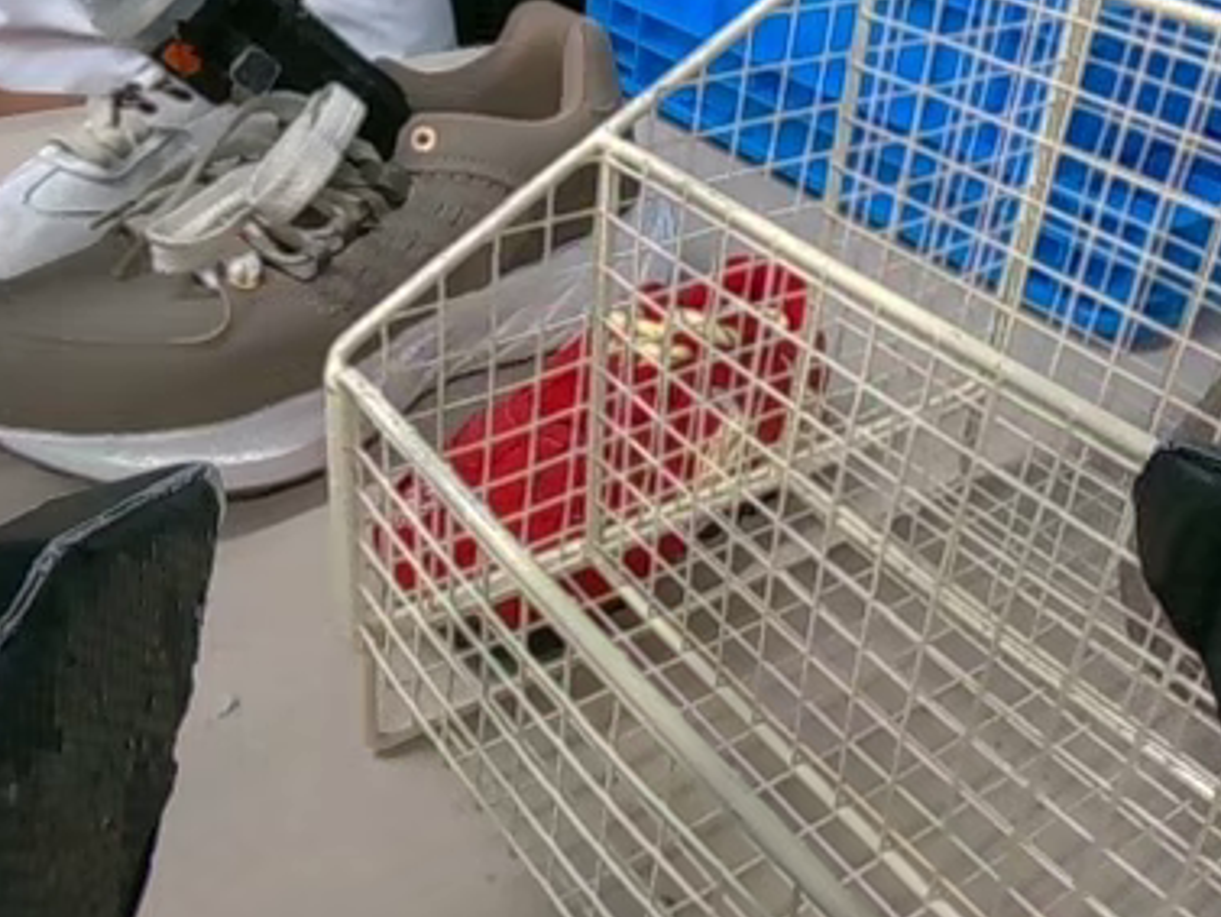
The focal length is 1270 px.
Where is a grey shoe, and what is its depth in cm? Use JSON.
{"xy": [173, 341], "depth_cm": 33.9}
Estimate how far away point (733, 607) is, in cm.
34.6
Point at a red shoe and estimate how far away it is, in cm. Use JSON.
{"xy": [532, 455], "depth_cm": 33.2}
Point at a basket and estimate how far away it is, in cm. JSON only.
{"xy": [791, 656], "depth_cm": 33.1}
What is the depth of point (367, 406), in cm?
23.7
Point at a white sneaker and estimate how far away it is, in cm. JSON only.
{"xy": [137, 137], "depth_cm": 41.4}
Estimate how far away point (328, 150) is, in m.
0.348
